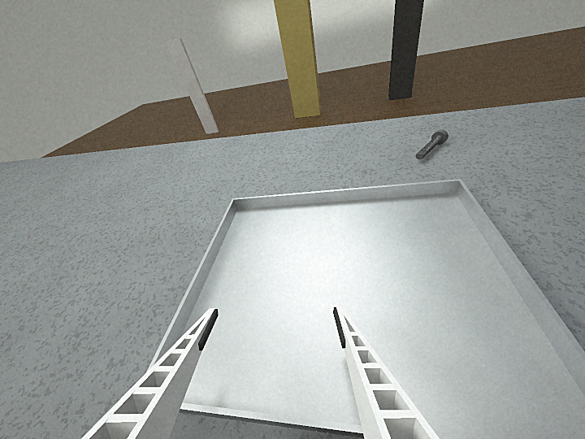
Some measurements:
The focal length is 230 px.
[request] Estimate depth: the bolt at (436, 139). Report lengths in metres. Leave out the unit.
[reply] 0.257
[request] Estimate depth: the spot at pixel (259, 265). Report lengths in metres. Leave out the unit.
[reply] 0.185
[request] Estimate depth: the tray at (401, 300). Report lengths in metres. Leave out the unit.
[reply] 0.143
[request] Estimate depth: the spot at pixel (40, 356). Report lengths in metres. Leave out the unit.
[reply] 0.167
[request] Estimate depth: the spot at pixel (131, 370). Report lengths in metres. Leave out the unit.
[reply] 0.147
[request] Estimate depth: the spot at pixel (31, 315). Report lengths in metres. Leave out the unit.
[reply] 0.197
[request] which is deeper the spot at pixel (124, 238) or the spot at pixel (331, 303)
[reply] spot at pixel (124, 238)
